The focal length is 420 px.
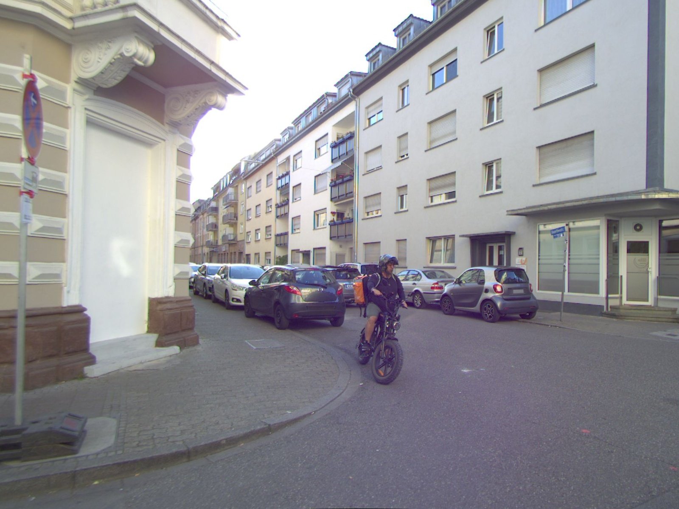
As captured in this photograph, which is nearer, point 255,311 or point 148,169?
point 148,169

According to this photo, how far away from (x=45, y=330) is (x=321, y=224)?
1066 inches

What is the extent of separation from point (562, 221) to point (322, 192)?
22.2 metres

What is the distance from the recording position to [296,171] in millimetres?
37291

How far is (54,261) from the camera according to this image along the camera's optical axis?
5394 mm

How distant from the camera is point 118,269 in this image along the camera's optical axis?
21.6 ft

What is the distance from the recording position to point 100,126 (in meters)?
6.32

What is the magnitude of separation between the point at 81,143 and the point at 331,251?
25.2m

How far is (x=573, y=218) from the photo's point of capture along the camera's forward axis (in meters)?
13.4

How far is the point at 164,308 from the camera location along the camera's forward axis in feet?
22.9

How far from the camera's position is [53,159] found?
17.6ft

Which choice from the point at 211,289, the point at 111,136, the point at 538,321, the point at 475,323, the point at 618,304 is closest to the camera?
the point at 111,136

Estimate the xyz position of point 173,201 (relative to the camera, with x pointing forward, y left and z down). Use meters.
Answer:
(7.29, 2.81, -0.86)

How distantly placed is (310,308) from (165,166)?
4247 mm

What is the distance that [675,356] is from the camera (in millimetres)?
6698

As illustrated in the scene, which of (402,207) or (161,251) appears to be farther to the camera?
(402,207)

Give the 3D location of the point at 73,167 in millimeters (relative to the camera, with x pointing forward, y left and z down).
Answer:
(5628, 3440, -1079)

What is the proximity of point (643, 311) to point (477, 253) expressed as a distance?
21.8ft

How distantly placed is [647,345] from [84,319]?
935cm

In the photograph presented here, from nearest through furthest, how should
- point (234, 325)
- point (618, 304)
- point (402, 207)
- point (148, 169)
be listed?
point (148, 169)
point (234, 325)
point (618, 304)
point (402, 207)

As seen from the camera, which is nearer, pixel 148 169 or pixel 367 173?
pixel 148 169

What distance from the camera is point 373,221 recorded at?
25041mm

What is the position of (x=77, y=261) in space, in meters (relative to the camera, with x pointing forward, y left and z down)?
(5.97, 3.60, 0.10)
